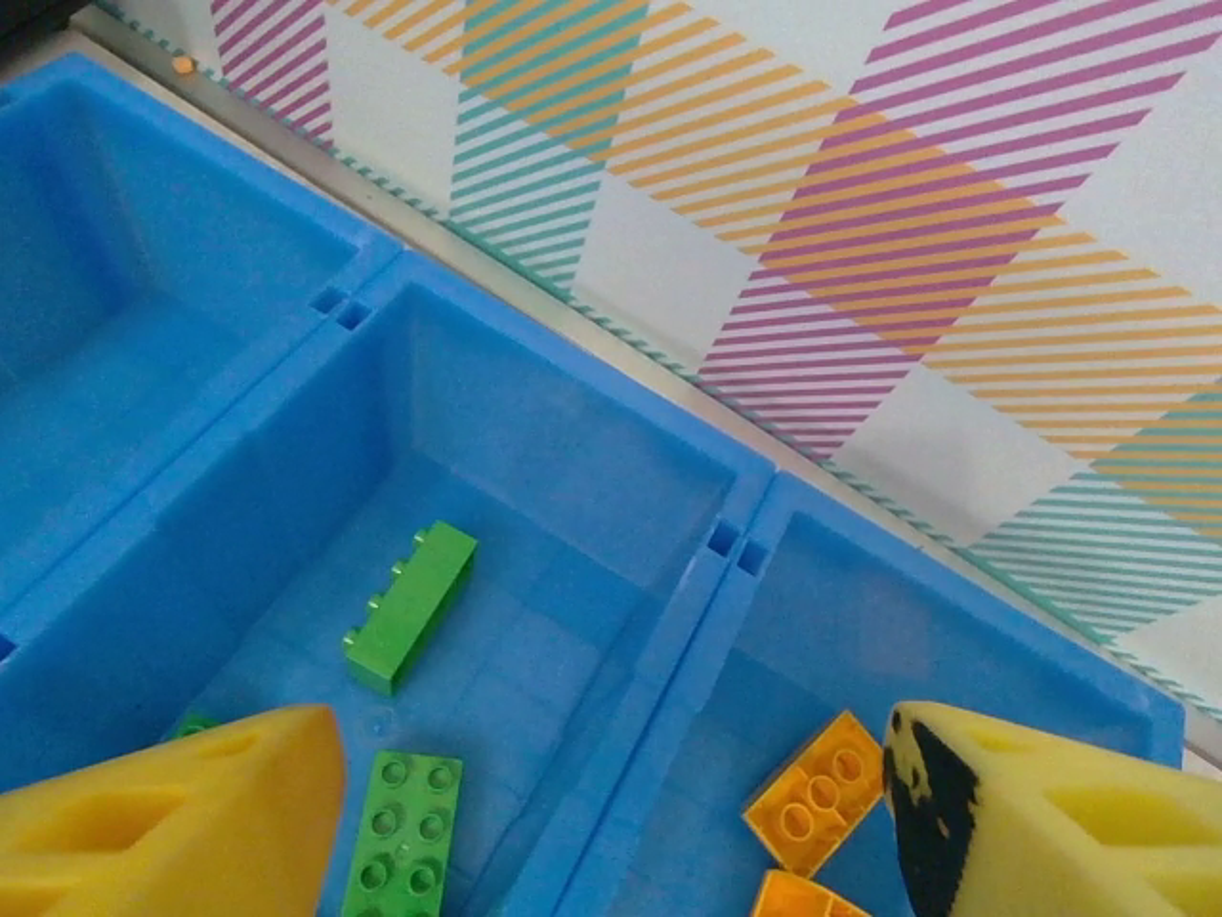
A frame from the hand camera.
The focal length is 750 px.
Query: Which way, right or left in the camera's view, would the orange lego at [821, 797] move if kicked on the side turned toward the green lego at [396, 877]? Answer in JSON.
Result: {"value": "right"}
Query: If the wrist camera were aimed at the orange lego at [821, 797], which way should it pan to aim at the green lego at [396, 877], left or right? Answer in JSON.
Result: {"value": "left"}
